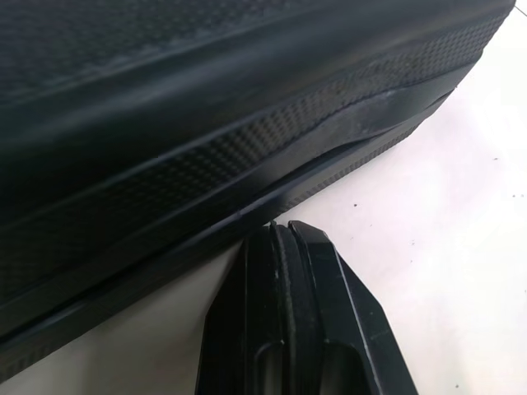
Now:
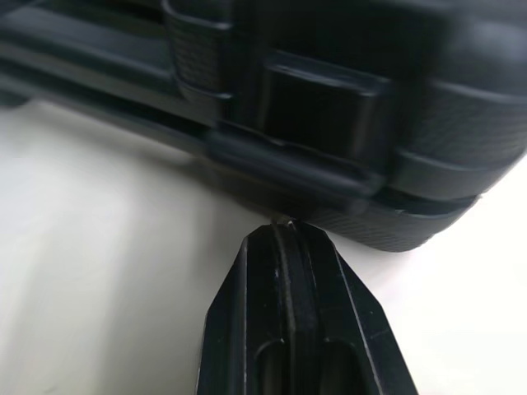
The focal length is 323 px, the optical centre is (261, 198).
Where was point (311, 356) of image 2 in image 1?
on the gripper
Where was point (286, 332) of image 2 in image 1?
on the gripper
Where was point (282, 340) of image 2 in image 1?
on the gripper
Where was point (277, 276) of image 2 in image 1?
on the gripper
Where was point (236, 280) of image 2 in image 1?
on the gripper
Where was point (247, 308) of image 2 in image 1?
on the gripper
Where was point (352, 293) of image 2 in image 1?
on the gripper
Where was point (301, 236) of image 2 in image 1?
on the gripper
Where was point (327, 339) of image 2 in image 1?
on the gripper
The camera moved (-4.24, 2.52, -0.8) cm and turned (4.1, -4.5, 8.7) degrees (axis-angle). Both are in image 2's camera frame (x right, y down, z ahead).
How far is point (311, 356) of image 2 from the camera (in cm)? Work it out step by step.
Same point in image 1: it moves with the camera, so can't triangulate
Depth by eye ≈ 5.7 cm
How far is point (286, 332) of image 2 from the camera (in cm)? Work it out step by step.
Same point in image 1: it moves with the camera, so can't triangulate
Depth by eye ≈ 5.6 cm
